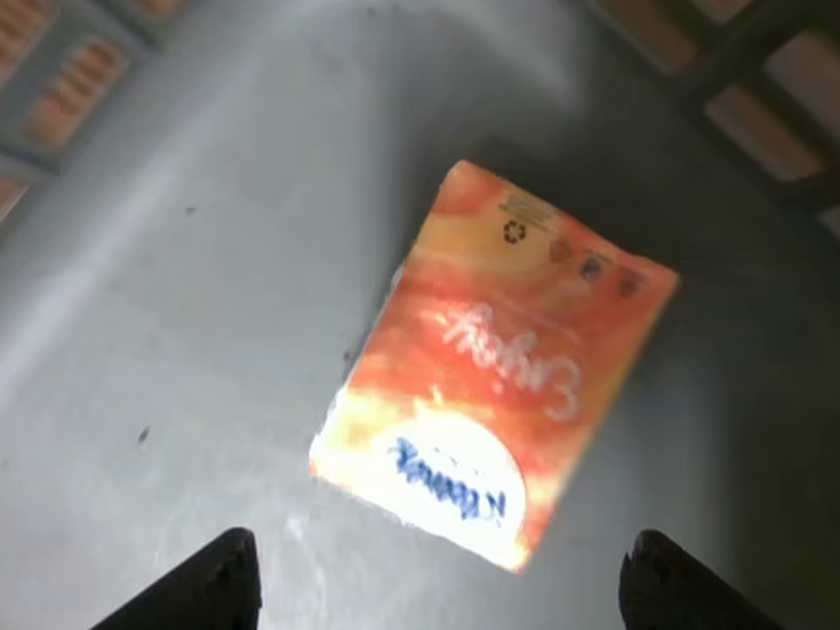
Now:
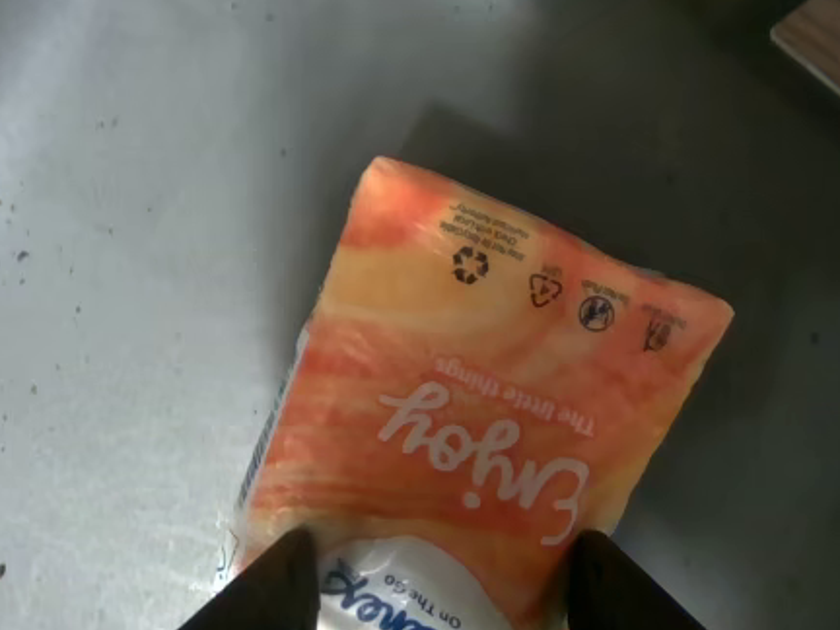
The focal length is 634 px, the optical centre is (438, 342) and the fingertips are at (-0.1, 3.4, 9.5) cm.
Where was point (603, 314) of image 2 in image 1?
[595, 270]
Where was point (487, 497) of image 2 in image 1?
[509, 384]
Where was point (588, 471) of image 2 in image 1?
[579, 369]
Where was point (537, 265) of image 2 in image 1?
[556, 236]
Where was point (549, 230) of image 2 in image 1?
[564, 216]
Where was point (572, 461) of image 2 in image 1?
[569, 362]
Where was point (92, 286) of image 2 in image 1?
[236, 235]
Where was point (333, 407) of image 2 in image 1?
[416, 317]
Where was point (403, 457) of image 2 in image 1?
[456, 355]
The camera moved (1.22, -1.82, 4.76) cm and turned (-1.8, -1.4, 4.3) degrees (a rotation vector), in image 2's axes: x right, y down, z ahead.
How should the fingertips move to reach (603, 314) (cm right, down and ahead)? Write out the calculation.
In image 1: (595, 270)
Lens distortion: small
Corrected for the turn = (595, 270) rotated by (1.8, 1.4, -4.3) degrees = (606, 237)
Disparity in y = 237 − 314 = -77 px
Pixels from centre = 237 − 342 = -105 px
Depth = (focal length × move down − pixels from centre × move ahead) ÷ disparity = (634 × (-1.82) − (-105) × 4.76) ÷ (-77) = (-1153.88 − (-499.8)) ÷ (-77) = -654.08 ÷ (-77) = 8.5 cm
Right of the camera = (x − centre x) × depth ÷ focal length = (603 − 438) × 8.5 ÷ 634 = 2.2 cm
Down from the camera = (y − centre y) × depth ÷ focal length = (314 − 342) × 8.5 ÷ 634 = -0.4 cm
Offset = (right, down, depth) − fingertips = (2.2, -0.4, 8.5) − (-0.1, 3.4, 9.5) = (2.3, -3.8, -1.0) cm
Between the fingers? no
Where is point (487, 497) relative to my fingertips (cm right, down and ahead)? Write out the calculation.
In image 1: (509, 384)
Lens distortion: small
Corrected for the turn = (509, 384) rotated by (1.8, 1.4, -4.3) degrees = (527, 358)
Disparity in y = 358 − 497 = -139 px
Pixels from centre = 358 − 342 = 16 px
Depth = (focal length × move down − pixels from centre × move ahead) ÷ disparity = (634 × (-1.82) − 16 × 4.76) ÷ (-139) = (-1153.88 − 76.16) ÷ (-139) = -1230.04 ÷ (-139) = 8.8 cm
Right of the camera = (x − centre x) × depth ÷ focal length = (487 − 438) × 8.8 ÷ 634 = 0.7 cm
Down from the camera = (y − centre y) × depth ÷ focal length = (497 − 342) × 8.8 ÷ 634 = 2.2 cm
Offset = (right, down, depth) − fingertips = (0.7, 2.2, 8.8) − (-0.1, 3.4, 9.5) = (0.8, -1.2, -0.7) cm
Between the fingers? maybe
